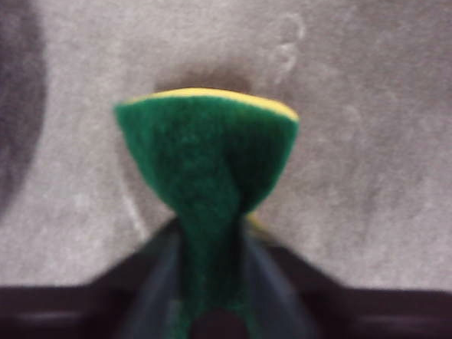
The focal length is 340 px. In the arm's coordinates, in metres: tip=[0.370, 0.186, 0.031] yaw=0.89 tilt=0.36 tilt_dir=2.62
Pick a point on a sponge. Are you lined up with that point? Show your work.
Sponge: at (211, 149)
Where the gripper would land: (212, 220)
Error right in the picture ≈ -0.001 m
Error up in the picture ≈ 0.028 m
Picture right, in the arm's axes = (cos(yaw), sin(yaw)) = (cos(0.89), sin(0.89)) = (0.629, 0.777)
Picture up, in the arm's axes = (-sin(yaw), cos(yaw)) = (-0.777, 0.629)
Move = error right * picture right + error up * picture up = -0.001 * (0.629, 0.777) + 0.028 * (-0.777, 0.629) = (-0.022, 0.017) m
Goal = tip + move = (0.370, 0.186) + (-0.022, 0.017) = (0.348, 0.203) m
Distance to move = sqrt((-0.022)^2 + 0.017^2) = 0.028 m
Lined up (within 0.02 m)? 0.028 >= 0.02, so no
